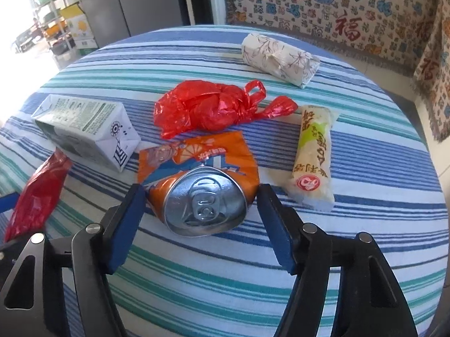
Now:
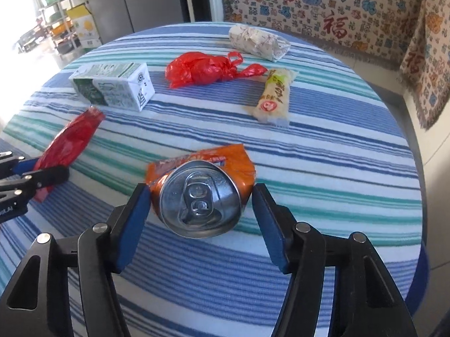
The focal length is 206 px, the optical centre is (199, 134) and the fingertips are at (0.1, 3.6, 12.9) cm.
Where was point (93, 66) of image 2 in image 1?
[58, 100]
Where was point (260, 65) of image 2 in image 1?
[287, 97]
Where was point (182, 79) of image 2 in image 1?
[178, 127]
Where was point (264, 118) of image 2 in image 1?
[300, 198]
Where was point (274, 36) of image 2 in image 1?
[304, 54]
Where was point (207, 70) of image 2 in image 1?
[216, 117]
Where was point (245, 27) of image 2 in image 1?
[264, 39]
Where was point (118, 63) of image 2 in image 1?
[87, 101]
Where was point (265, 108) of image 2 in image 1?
[303, 186]
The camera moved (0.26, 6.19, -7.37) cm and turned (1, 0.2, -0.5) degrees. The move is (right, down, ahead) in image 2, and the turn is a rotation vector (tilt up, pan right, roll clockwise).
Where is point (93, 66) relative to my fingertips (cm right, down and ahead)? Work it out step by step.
Same point in image 1: (58, 100)
Lens distortion: too large to triangulate
Depth ≈ 24.7 cm
Right of the camera ≈ -14.8 cm
Down from the camera ≈ -9.5 cm
Offset = (right, down, depth) - fingertips = (-14.8, -9.5, 24.7) - (0.1, 3.6, 12.9) = (-14.9, -13.1, 11.8) cm
Between the fingers? no
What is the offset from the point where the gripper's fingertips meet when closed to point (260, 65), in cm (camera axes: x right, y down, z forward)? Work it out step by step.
Same point in image 1: (287, 97)
Lens distortion: too large to triangulate
Depth ≈ 25.2 cm
Right of the camera ≈ 8.0 cm
Down from the camera ≈ -9.2 cm
Offset = (right, down, depth) - fingertips = (8.0, -9.2, 25.2) - (0.1, 3.6, 12.9) = (7.9, -12.8, 12.3) cm
Between the fingers? no
